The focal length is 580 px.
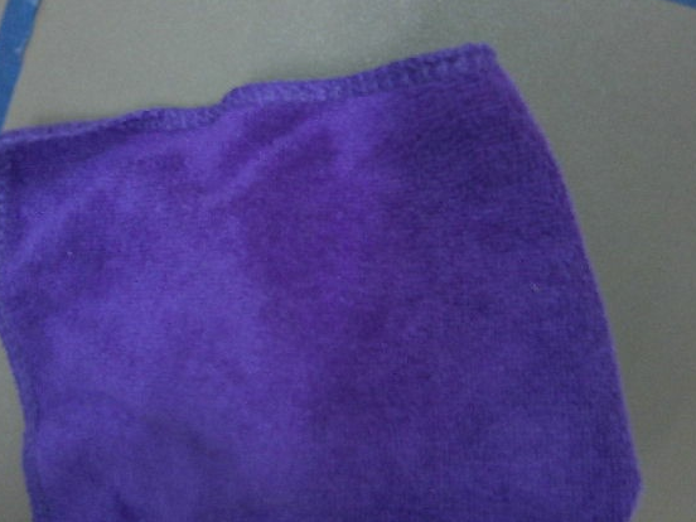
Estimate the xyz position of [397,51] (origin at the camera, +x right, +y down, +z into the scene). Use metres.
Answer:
(0.014, -0.058, 0.161)

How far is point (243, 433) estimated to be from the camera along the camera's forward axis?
0.138 meters

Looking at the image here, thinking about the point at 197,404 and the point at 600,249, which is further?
the point at 600,249

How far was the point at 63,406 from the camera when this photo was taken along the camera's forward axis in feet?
0.501

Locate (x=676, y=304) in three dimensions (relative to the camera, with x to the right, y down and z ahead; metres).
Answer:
(0.089, 0.012, 0.161)

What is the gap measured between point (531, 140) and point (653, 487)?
0.333 feet

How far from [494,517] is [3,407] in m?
0.135

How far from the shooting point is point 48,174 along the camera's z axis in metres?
0.154

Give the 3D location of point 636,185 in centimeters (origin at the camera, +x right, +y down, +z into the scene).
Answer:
(7.8, -2.0, 16.1)

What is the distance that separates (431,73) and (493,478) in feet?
0.319

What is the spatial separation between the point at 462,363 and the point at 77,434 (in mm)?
102

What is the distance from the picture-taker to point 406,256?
5.51 inches

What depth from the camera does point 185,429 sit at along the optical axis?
0.142m

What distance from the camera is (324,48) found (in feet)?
0.528

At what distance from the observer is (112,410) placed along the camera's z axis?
149 mm

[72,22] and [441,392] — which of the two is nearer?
[441,392]

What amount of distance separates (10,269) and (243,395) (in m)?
0.072

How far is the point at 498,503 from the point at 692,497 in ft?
0.205

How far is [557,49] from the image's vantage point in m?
0.161

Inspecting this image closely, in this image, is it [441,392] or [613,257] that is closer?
[441,392]

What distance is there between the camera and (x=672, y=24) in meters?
0.161
